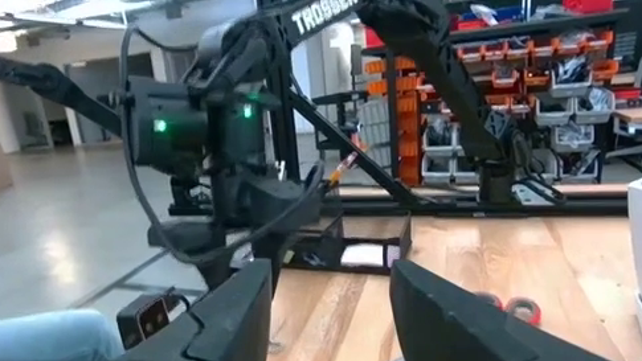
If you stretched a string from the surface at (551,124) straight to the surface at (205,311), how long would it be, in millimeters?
2357 mm.
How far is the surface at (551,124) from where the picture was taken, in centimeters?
213.2 cm.
